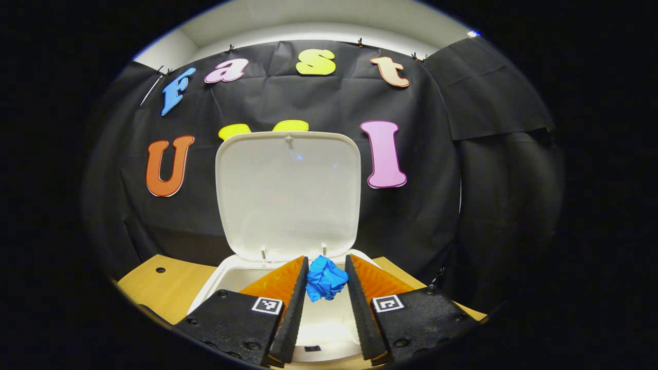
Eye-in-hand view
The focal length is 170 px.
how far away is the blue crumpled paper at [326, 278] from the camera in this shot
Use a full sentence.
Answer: The range from the camera to the blue crumpled paper at [326, 278] is 11.0 centimetres.
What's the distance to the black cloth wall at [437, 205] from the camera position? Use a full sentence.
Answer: The photo places the black cloth wall at [437, 205] at a depth of 54.2 centimetres.
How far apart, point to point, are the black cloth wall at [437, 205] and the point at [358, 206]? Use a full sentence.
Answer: The point at [358, 206] lies at a distance from the black cloth wall at [437, 205] of about 51.7 centimetres.
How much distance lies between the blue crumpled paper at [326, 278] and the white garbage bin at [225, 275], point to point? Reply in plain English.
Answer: Straight-line distance, the blue crumpled paper at [326, 278] to the white garbage bin at [225, 275]: 12.2 centimetres.
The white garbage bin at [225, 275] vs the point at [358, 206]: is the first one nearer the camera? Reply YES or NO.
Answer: YES.
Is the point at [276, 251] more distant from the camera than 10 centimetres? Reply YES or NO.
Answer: YES.
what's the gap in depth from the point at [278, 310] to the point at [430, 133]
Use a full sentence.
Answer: From the camera, the point at [430, 133] is more distant than the point at [278, 310] by 52.0 centimetres.
